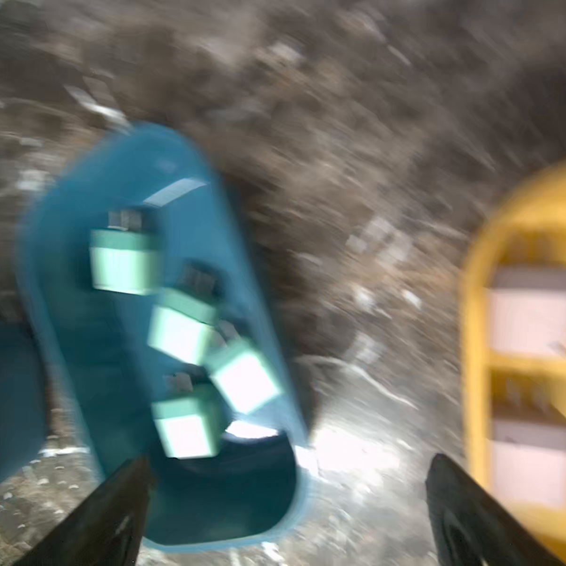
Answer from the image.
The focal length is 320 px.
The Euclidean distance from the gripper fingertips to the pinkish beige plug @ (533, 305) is 15.0 cm.
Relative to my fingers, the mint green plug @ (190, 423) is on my left.
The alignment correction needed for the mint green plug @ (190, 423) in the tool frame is 7.1 cm left and 10.5 cm down.
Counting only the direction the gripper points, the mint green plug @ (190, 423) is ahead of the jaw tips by 10.9 cm.
